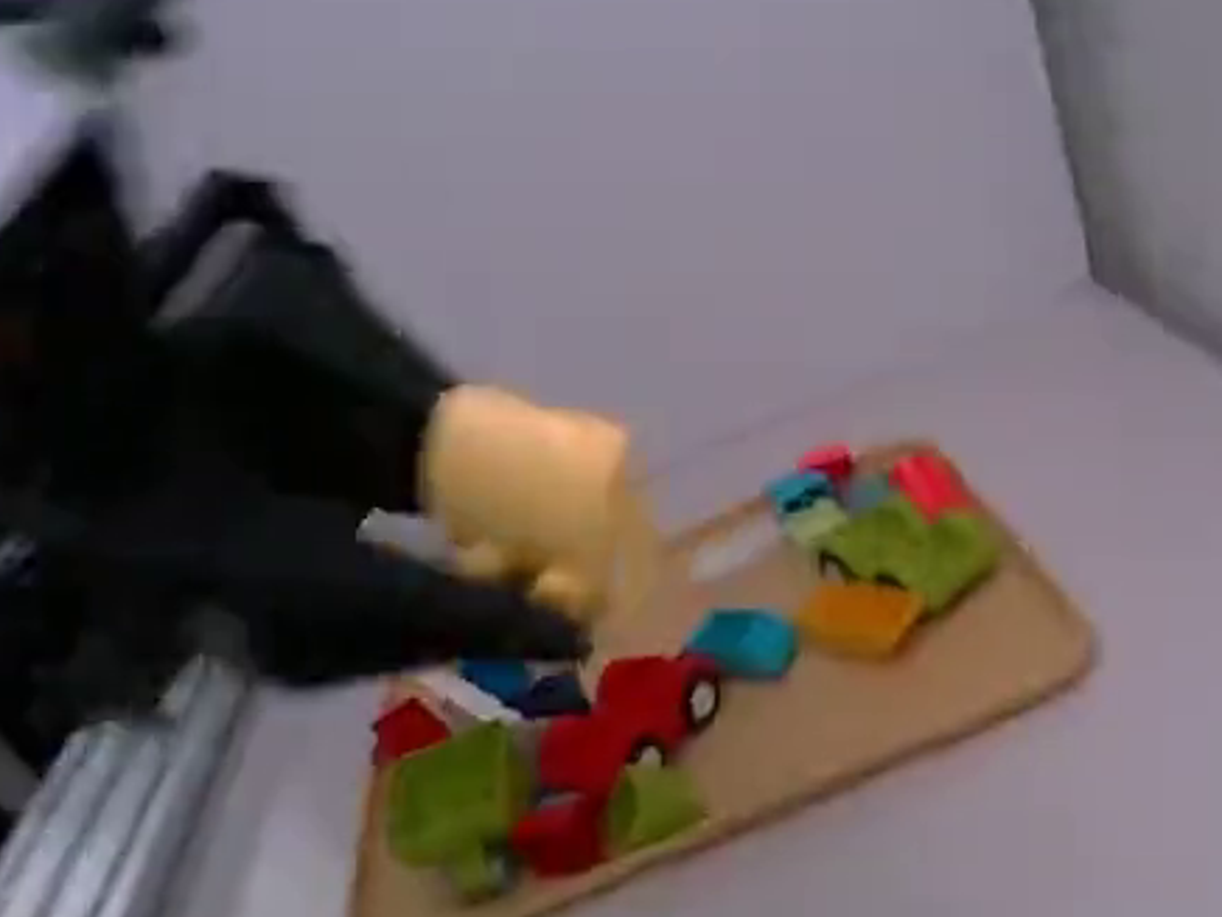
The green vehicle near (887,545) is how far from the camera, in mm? 589 mm
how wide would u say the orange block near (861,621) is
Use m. 0.037 m
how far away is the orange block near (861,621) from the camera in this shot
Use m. 0.553 m
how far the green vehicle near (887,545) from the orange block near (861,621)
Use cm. 5.6 cm
